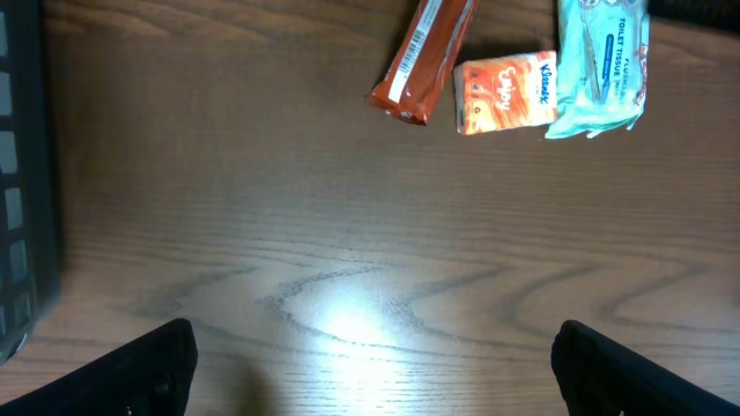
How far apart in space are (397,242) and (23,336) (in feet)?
0.919

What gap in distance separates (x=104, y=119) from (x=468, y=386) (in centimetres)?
38.5

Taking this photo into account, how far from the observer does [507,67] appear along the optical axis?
0.275 meters

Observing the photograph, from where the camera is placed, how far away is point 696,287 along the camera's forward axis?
13.82 inches

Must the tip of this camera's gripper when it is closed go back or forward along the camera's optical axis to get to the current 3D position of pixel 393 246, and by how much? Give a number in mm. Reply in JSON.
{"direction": "forward", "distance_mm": 227}

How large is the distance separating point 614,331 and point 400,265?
0.216m

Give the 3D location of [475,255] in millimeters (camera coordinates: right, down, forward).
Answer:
(90, 41, 330)

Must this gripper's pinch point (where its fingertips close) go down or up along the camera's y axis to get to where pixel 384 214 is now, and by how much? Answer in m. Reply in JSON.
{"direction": "up", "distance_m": 0.029}

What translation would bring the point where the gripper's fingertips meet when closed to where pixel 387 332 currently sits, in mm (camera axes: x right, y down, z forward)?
(14, 76, 239)

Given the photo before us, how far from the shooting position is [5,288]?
0.237 metres

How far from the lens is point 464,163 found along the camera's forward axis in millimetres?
316

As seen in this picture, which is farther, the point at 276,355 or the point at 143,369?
the point at 276,355

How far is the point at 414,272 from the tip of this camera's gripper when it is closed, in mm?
236

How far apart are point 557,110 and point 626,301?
7.71 inches

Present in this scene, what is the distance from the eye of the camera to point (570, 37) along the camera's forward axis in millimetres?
282

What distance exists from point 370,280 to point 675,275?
286mm

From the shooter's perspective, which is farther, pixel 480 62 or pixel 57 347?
pixel 57 347

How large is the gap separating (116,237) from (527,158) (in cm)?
34.8

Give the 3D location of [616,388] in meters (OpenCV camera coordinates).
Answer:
(0.046, 0.034, 0.071)

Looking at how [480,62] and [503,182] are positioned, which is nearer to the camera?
[480,62]

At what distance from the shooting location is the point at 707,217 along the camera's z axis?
1.119ft

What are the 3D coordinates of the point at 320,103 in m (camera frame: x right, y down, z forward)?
(-0.042, -0.084, 0.300)

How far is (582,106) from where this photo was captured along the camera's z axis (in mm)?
283

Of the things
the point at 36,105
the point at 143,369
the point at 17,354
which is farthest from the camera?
the point at 17,354

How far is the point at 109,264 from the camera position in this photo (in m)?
0.307

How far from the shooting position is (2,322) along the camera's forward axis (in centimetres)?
23.7

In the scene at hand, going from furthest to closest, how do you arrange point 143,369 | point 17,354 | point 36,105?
point 17,354, point 36,105, point 143,369
